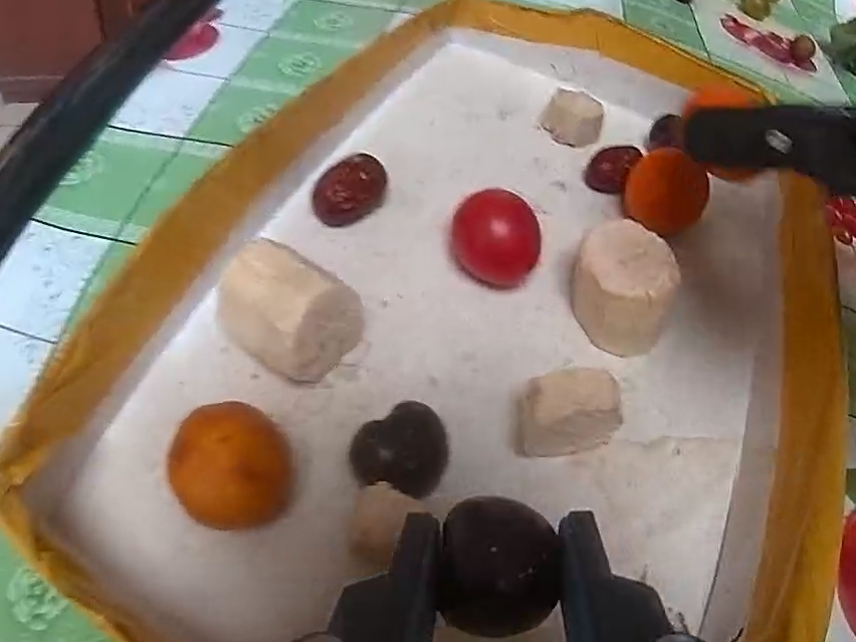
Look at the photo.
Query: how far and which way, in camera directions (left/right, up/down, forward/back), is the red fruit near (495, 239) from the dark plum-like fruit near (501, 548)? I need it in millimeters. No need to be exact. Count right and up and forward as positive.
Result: -1, +73, +85
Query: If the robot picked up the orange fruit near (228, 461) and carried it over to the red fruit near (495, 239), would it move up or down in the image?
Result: up
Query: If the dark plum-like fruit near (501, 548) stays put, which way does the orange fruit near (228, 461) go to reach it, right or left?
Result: right
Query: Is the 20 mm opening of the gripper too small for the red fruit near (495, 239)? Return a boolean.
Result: True
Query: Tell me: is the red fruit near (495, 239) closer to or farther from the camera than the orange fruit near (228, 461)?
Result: farther
